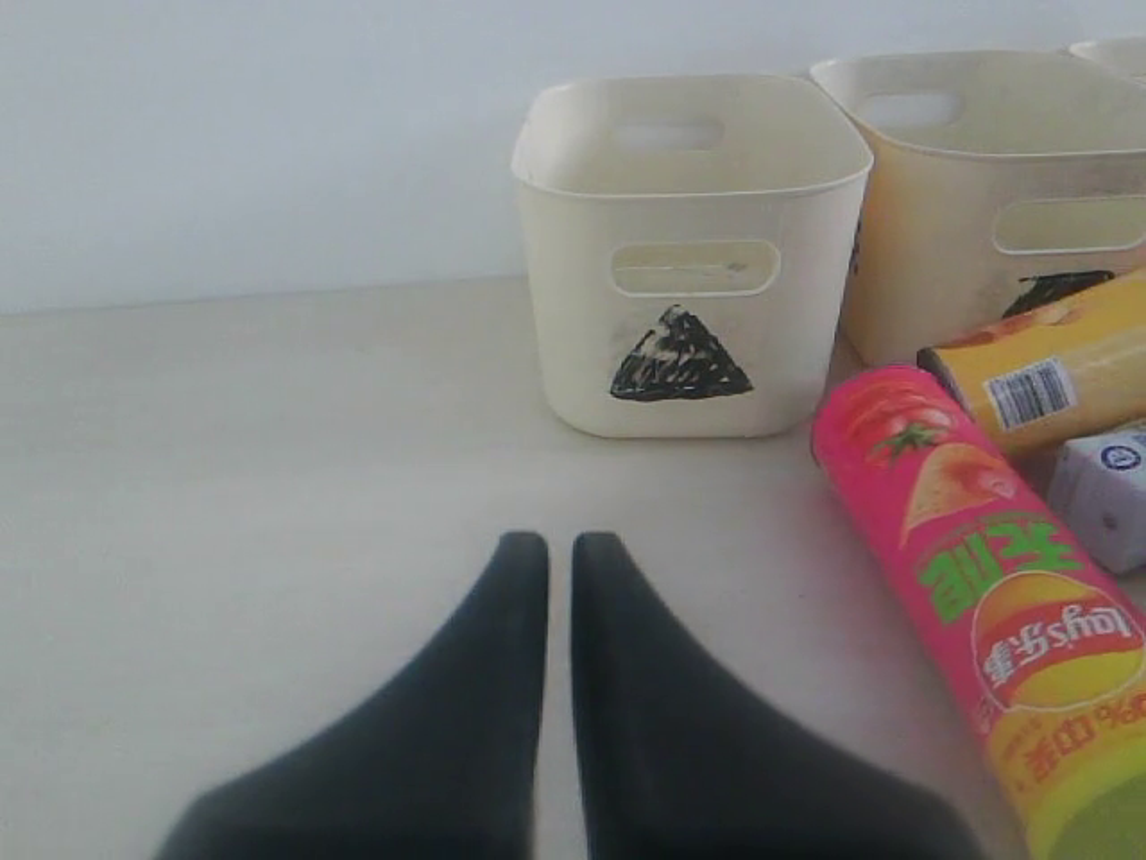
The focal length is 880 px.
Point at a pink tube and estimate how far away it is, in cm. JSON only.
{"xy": [976, 574], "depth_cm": 30.5}
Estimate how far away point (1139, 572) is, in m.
0.379
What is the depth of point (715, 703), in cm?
7.1
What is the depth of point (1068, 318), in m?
0.426
